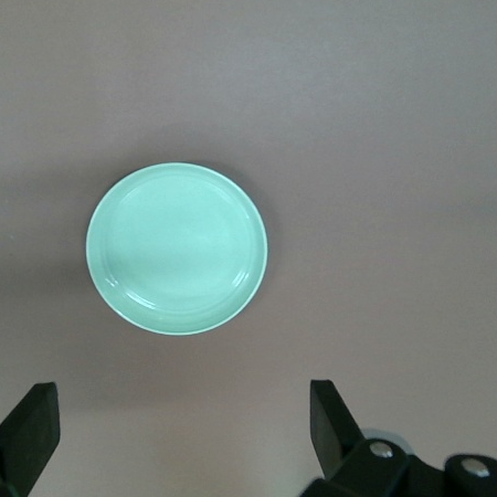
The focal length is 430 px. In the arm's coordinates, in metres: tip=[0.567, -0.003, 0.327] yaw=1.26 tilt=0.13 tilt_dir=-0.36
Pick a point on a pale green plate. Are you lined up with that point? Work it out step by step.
Pale green plate: pixel (177, 234)
Going straight down, the gripper lands at: (201, 214)
Gap right in the image: about -0.028 m
Gap up in the image: about -0.024 m
Image right, in the arm's axes = (cos(yaw), sin(yaw)) = (cos(1.26), sin(1.26)) = (0.306, 0.952)
Image up, in the arm's axes = (-sin(yaw), cos(yaw)) = (-0.952, 0.306)
Move = gap right * image right + gap up * image up = -0.028 * (0.306, 0.952) + (-0.024) * (-0.952, 0.306) = (0.014, -0.034) m
New position = tip + move = (0.567, -0.003) + (0.014, -0.034) = (0.581, -0.037) m
Distance to move = sqrt(0.014^2 + (-0.034)^2) = 0.037 m
Lined up (within 0.02 m)? 0.037 >= 0.02, so no
